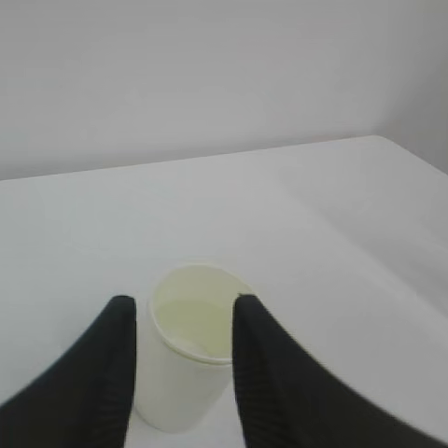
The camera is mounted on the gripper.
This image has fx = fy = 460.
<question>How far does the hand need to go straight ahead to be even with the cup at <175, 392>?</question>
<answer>4.1in or so.</answer>
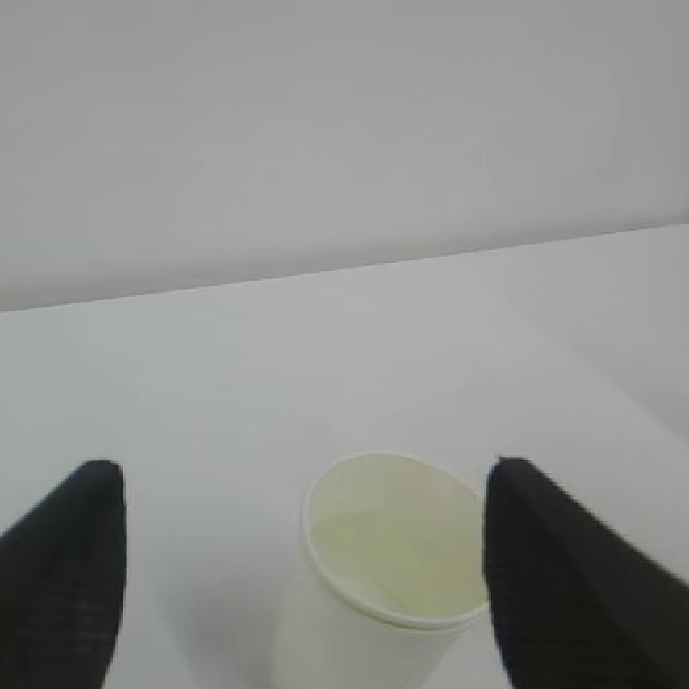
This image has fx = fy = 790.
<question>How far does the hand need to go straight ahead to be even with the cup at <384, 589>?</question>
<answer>6.4in or so.</answer>
